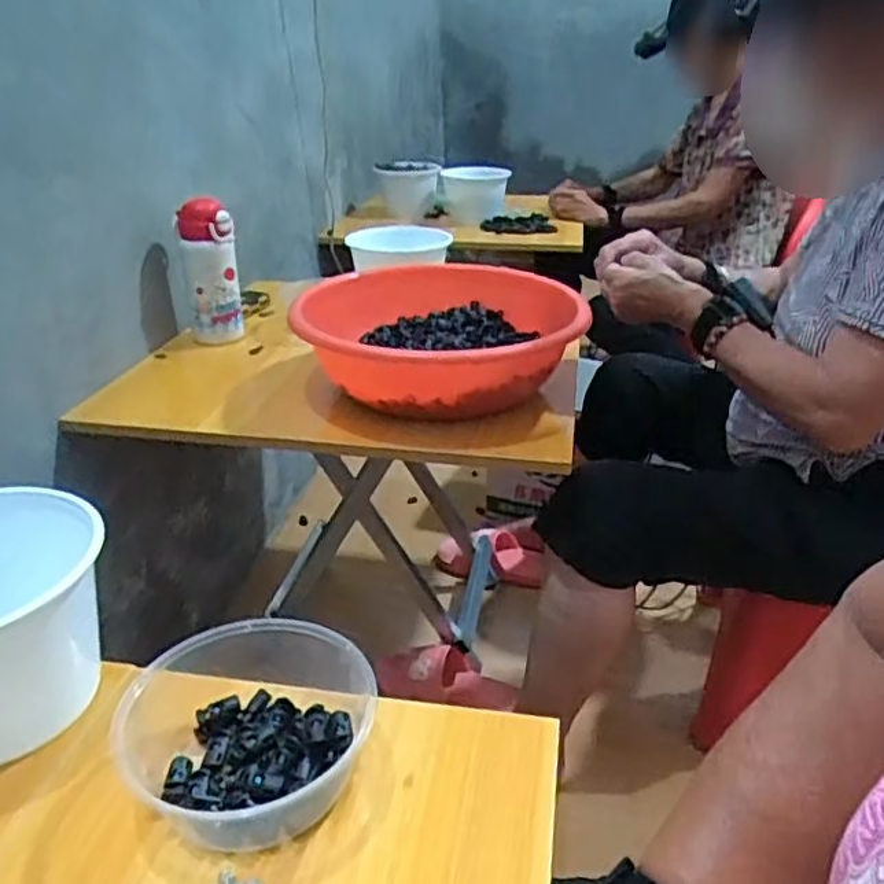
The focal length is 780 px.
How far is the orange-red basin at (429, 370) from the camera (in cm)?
93.3
